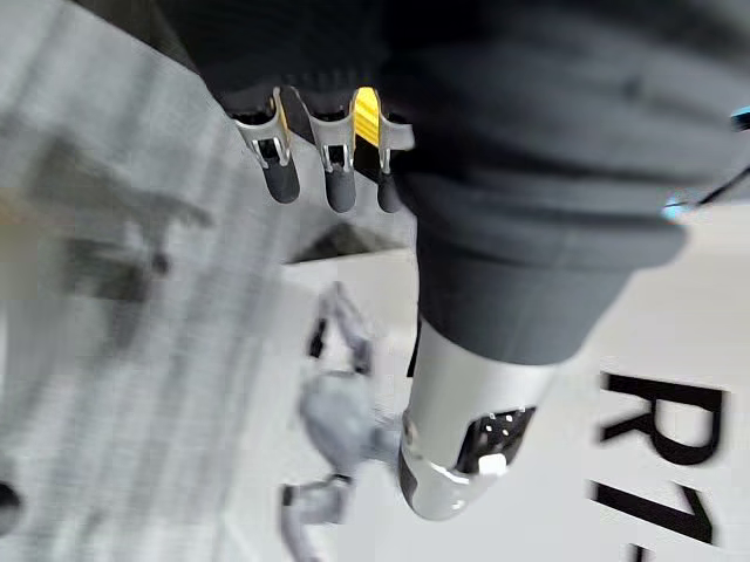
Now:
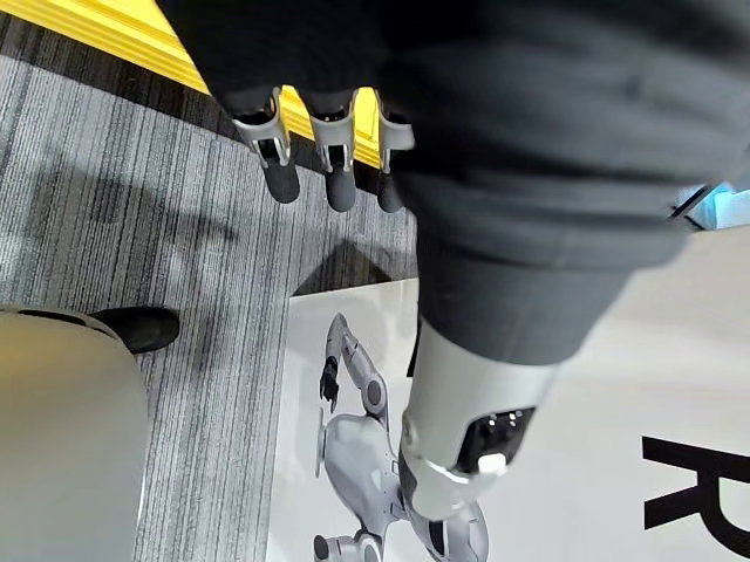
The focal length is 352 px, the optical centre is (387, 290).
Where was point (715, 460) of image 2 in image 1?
[667, 390]
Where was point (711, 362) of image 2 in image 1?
[671, 309]
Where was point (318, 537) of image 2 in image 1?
[284, 486]
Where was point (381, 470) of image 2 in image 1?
[360, 418]
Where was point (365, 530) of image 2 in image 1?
[336, 474]
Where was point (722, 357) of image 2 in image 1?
[681, 305]
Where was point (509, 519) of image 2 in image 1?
hidden
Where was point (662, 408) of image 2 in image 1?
[626, 348]
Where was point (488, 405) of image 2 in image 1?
on the gripper
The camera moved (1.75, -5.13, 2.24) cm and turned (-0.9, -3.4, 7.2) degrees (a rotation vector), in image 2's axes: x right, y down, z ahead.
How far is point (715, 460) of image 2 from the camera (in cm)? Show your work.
In image 1: (667, 390)
Lens distortion: small
Without the rotation = (667, 390) rotated by (0.9, 3.4, -7.2) degrees = (712, 350)
Shift in y = 350 - 460 = -110 px
Pixels from centre = 350 - 290 = 60 px
Depth = (focal length · move down - pixels from centre · move ahead) / shift = (352 · (-5.13) - 60 · 2.24) / (-110) = (-1805.76 - 134.4) / (-110) = -1940.16 / (-110) = 17.6 cm
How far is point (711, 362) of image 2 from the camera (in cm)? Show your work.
In image 1: (671, 309)
Lens distortion: small
Without the rotation = (671, 309) rotated by (0.9, 3.4, -7.2) degrees = (707, 265)
Shift in y = 265 - 362 = -97 px
Pixels from centre = 265 - 290 = -25 px
Depth = (focal length · move down - pixels from centre · move ahead) / shift = (352 · (-5.13) - (-25) · 2.24) / (-97) = (-1805.76 - (-56)) / (-97) = -1749.76 / (-97) = 18.0 cm
